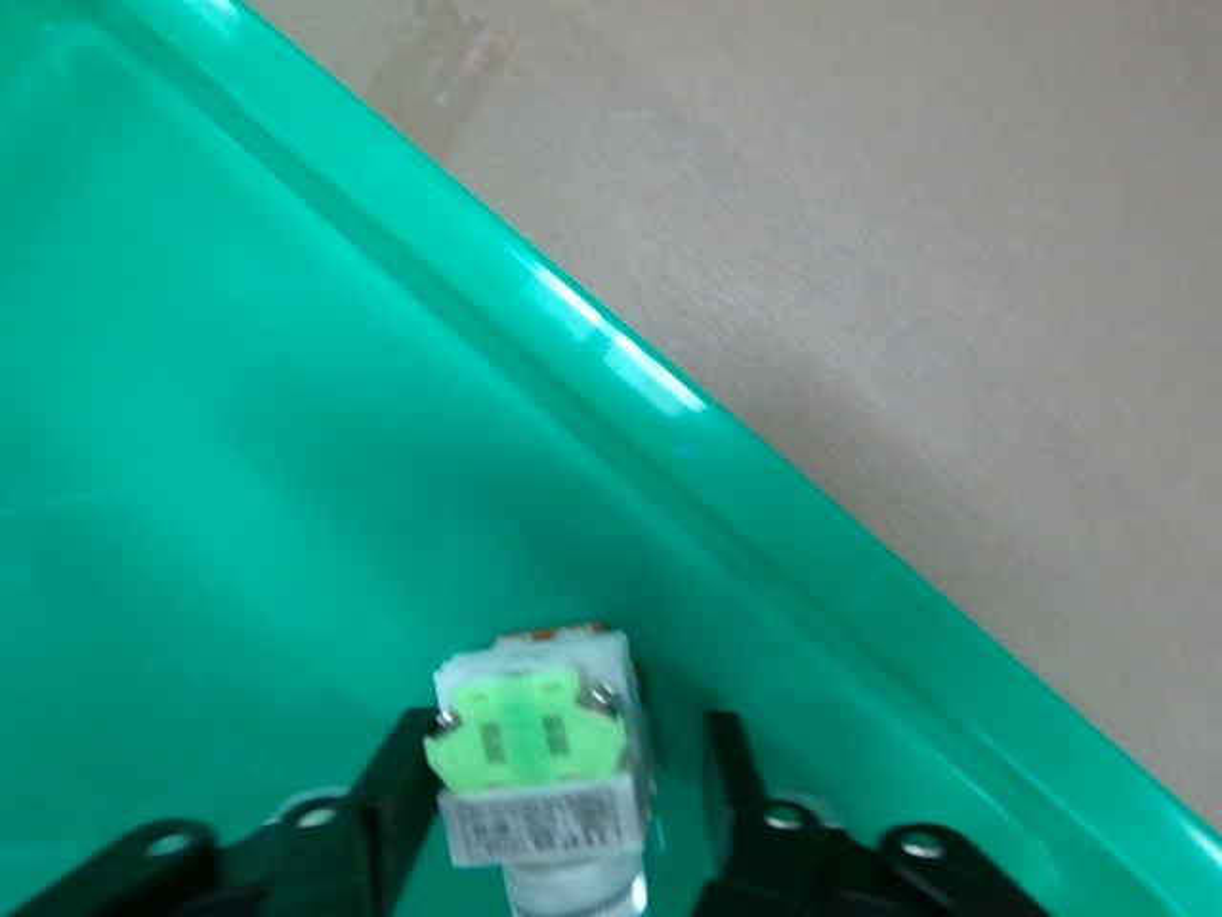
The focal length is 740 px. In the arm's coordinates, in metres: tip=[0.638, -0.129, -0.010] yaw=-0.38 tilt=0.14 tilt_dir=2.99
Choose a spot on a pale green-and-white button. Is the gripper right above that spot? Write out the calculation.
Pale green-and-white button: at (533, 751)
Going straight down, the gripper lands at: (570, 746)
Error right in the picture ≈ 0.001 m
Error up in the picture ≈ 0.017 m
Picture right, in the arm's axes = (cos(yaw), sin(yaw)) = (cos(-0.38), sin(-0.38)) = (0.929, -0.371)
Picture up, in the arm's axes = (-sin(yaw), cos(yaw)) = (0.371, 0.929)
Move = error right × picture right + error up × picture up = 0.001 × (0.929, -0.371) + 0.017 × (0.371, 0.929) = (0.007, 0.015) m
Goal = tip + move = (0.638, -0.129) + (0.007, 0.015) = (0.645, -0.114) m
Distance to move = √(0.007² + 0.015²) = 0.017 m
Lined up (within 0.02 m)? 0.017 < 0.02, so yes
